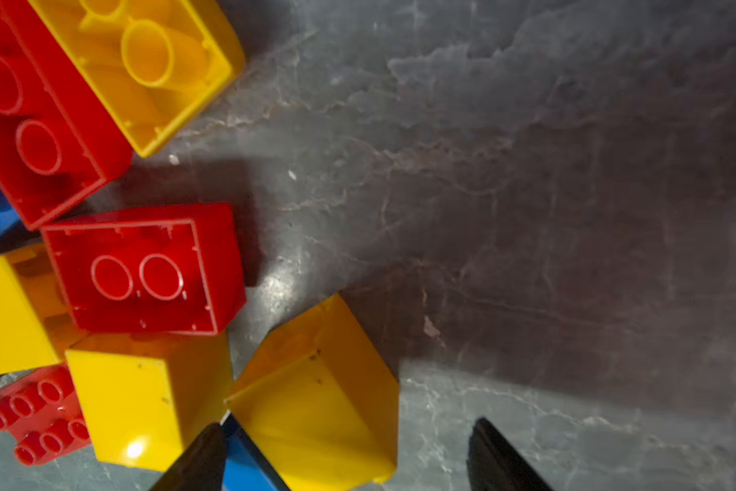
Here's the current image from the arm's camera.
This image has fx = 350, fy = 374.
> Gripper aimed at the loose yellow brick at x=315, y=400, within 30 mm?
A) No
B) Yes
B
